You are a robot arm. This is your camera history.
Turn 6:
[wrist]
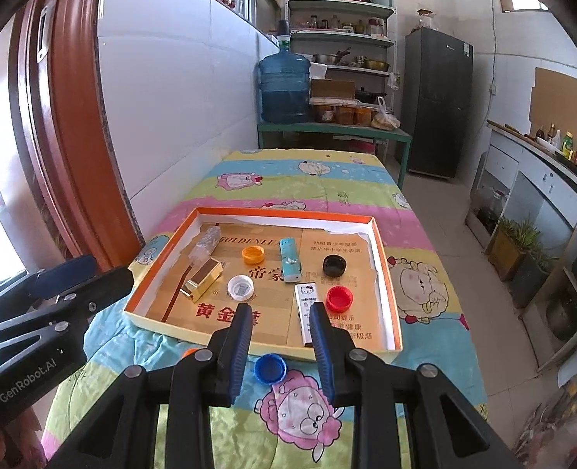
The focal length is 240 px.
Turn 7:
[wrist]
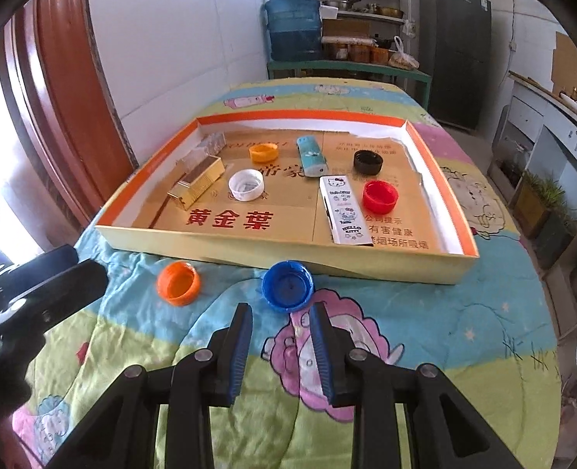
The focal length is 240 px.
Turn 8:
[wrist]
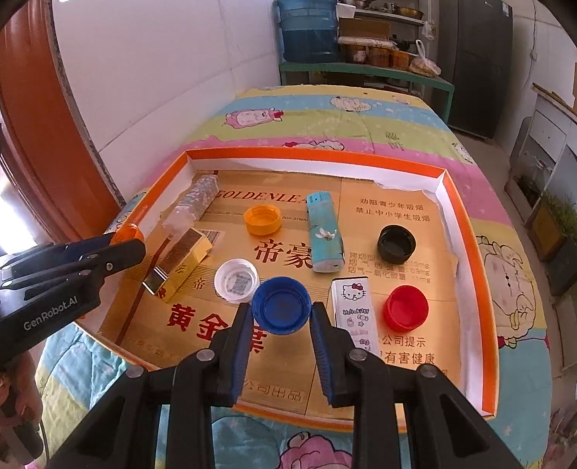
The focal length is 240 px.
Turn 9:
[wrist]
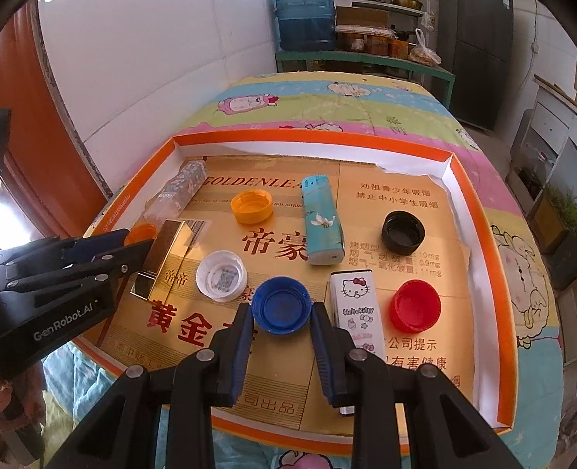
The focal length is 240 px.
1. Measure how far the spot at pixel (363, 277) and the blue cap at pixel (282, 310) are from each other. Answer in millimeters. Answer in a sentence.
The vector from the spot at pixel (363, 277) to the blue cap at pixel (282, 310) has a length of 49 mm.
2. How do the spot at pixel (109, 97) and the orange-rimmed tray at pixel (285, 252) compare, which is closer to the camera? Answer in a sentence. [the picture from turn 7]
Of the spot at pixel (109, 97) and the orange-rimmed tray at pixel (285, 252), the one in front from the camera's view is the orange-rimmed tray at pixel (285, 252).
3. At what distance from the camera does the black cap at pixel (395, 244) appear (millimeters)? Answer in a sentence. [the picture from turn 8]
The photo places the black cap at pixel (395, 244) at a depth of 173 mm.
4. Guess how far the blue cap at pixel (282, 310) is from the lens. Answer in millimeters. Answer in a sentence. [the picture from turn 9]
The estimated depth of the blue cap at pixel (282, 310) from the camera is 120 mm.
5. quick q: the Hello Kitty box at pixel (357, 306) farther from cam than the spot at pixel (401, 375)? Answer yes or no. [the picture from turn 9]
yes
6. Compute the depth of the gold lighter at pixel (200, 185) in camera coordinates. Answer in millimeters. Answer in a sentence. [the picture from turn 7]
Measured from the camera, the gold lighter at pixel (200, 185) is 210 mm away.
